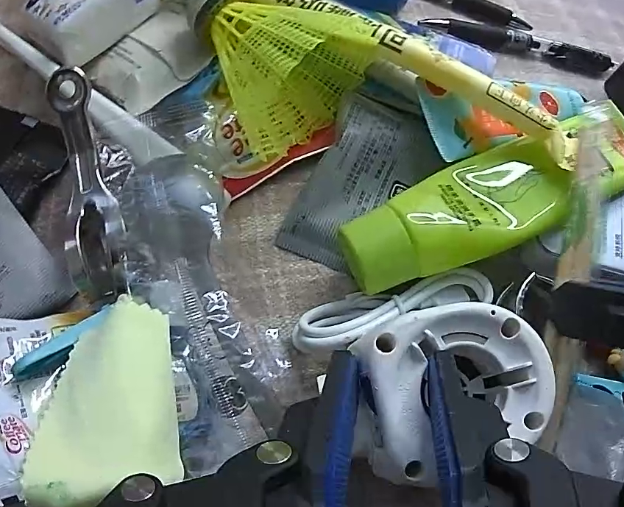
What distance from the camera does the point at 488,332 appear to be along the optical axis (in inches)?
4.64

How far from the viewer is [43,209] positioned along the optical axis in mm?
169

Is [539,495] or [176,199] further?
[176,199]

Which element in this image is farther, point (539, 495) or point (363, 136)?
point (363, 136)

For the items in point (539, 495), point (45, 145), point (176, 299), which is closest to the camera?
point (539, 495)

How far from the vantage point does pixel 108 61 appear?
178 millimetres

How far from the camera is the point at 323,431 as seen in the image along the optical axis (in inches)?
3.48

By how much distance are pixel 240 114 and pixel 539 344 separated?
13.0 cm

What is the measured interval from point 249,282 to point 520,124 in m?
0.122

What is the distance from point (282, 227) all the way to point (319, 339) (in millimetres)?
47

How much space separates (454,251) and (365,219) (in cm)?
3.3

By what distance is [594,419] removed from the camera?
13.7 centimetres

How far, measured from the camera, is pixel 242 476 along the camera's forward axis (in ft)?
0.248

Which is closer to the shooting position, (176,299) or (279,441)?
(279,441)

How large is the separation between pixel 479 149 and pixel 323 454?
13.9cm

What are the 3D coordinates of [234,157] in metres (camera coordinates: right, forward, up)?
(-0.033, 0.182, 0.039)

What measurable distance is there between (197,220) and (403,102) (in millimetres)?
99

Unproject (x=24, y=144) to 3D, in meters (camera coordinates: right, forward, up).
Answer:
(-0.131, 0.169, 0.046)

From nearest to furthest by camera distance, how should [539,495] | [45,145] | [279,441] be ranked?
[539,495], [279,441], [45,145]

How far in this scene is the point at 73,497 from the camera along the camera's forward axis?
8.9 cm

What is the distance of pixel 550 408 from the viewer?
0.361 feet

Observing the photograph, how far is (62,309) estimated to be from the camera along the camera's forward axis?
154 mm

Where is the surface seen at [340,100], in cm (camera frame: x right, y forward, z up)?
(1.1, 18.3, 6.4)
